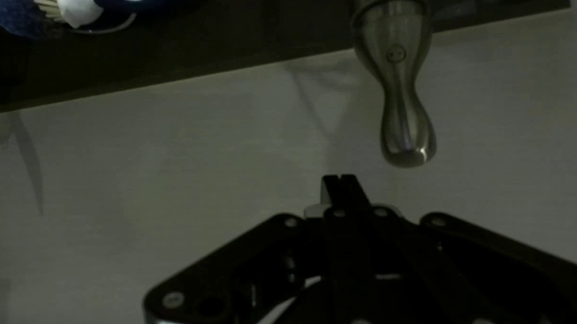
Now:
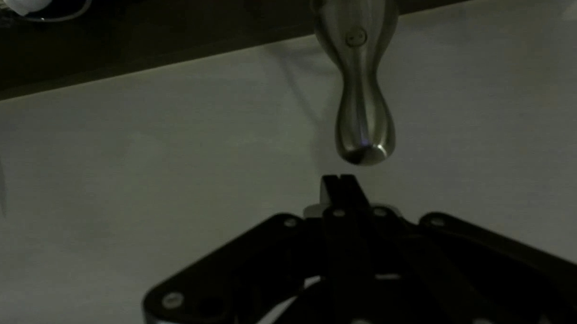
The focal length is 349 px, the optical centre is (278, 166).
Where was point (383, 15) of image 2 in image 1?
[420, 35]
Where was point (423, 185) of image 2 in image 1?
[447, 193]
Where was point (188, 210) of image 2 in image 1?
[219, 212]
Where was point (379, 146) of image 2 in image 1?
[422, 150]
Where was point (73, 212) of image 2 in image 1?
[108, 212]
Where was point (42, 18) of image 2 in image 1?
[90, 30]
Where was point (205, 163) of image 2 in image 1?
[237, 168]
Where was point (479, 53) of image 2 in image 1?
[500, 71]
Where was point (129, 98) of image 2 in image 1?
[165, 106]
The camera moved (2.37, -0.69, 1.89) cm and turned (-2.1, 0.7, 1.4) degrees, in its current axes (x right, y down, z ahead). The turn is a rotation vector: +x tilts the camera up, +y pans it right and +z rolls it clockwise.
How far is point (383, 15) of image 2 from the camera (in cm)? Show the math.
In image 1: (420, 35)
Lens distortion: small
With the camera's turn undone = (420, 35) rotated by (2.1, -0.7, -1.4) degrees = (414, 17)
Parallax in x = 414 - 383 = 31 px
Pixels from centre = 414 - 278 = 136 px
Depth = (focal length * move right - pixels from centre * move ahead) / parallax = (349 * 2.37 - 136 * 1.89) / 31 = (827.13 - 257.04) / 31 = 570.09 / 31 = 18.4 cm
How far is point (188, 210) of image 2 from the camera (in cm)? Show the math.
In image 1: (219, 212)
Lens distortion: small
With the camera's turn undone = (219, 212) rotated by (2.1, -0.7, -1.4) degrees = (216, 201)
Parallax in x = 216 - 188 = 28 px
Pixels from centre = 216 - 278 = -62 px
Depth = (focal length * move right - pixels from centre * move ahead) / parallax = (349 * 2.37 - (-62) * 1.89) / 28 = (827.13 - (-117.18)) / 28 = 944.31 / 28 = 33.7 cm
